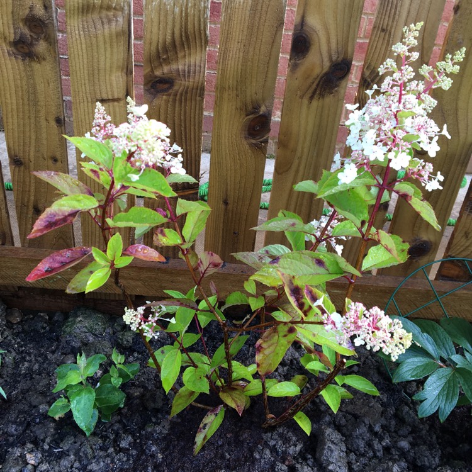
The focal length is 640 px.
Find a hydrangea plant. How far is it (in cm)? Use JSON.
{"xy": [275, 265], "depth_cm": 92.3}
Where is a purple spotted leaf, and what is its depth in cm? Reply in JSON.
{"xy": [62, 213], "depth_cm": 84.1}
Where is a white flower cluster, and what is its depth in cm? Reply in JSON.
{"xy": [399, 118], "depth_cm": 87.3}
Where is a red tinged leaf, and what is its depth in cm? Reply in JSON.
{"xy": [58, 262], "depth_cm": 90.1}
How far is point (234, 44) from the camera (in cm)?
126.1
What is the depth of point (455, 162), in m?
1.37
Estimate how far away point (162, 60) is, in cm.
127.5
